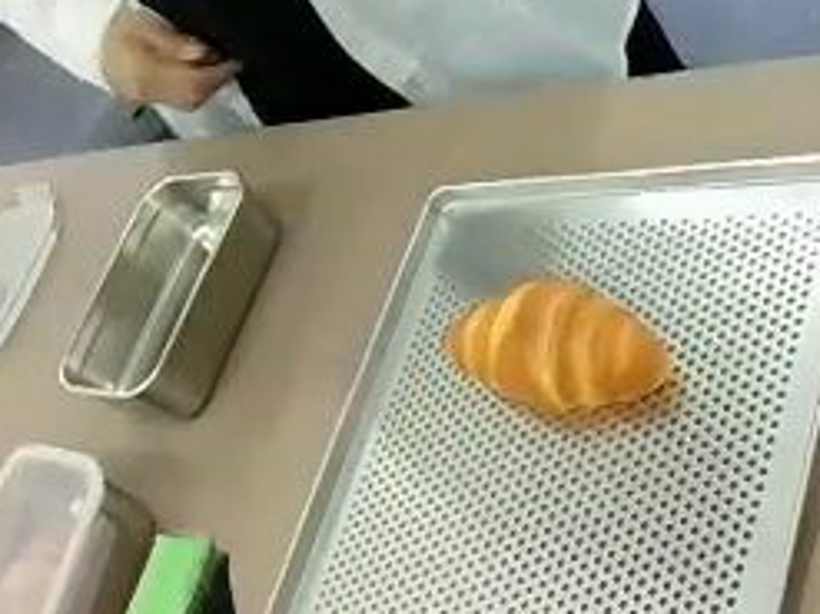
Prompt: the golden croissant-shaped bread at column 549, row 343 broader than 3 centimetres
Return a boolean.
Response: True

